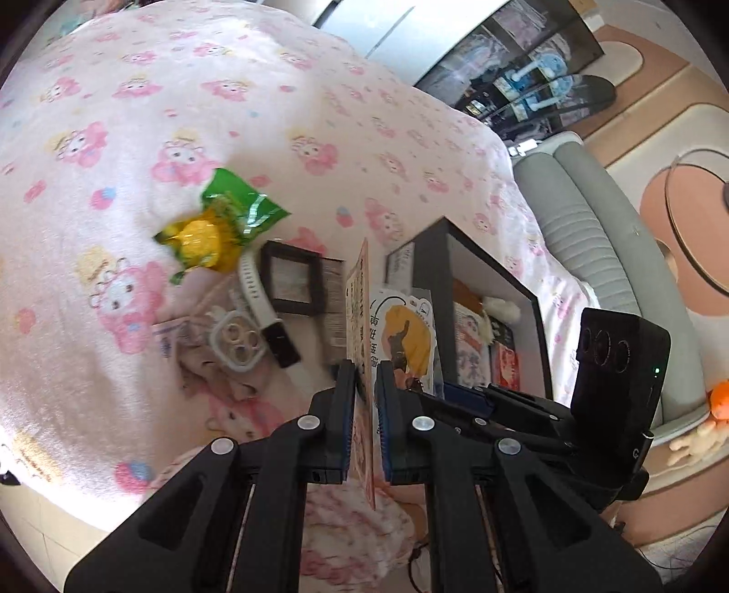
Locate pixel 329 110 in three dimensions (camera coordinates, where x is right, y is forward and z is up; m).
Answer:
(-0.064, 0.449, 0.360)

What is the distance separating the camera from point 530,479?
0.151ft

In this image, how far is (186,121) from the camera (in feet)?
0.879

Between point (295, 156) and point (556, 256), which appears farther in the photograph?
point (556, 256)

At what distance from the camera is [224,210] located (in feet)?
0.877

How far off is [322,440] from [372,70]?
1092 mm

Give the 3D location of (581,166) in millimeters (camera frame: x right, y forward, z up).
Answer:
(1139, 1000, 682)

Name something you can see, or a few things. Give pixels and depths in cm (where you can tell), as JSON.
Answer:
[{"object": "white smartwatch", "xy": [255, 292], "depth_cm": 24.3}, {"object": "orange printed card", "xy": [363, 315]}, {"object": "grey padded seat", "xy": [592, 228], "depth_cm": 86.4}, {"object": "green-and-yellow snack bag", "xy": [219, 224], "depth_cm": 24.3}, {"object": "black open box", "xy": [492, 269], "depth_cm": 40.6}]

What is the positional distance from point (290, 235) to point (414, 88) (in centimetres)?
112.7

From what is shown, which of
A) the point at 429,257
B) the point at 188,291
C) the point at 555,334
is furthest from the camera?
the point at 555,334

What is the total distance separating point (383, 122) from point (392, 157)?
0.166 metres

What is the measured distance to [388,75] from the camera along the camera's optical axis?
2.703ft

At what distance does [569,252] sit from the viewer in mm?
908

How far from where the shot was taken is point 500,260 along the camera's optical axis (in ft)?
2.171

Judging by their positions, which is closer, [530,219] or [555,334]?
[555,334]

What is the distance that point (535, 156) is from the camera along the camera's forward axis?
120.1cm

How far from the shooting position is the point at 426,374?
0.484 feet

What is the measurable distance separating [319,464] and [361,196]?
411 millimetres
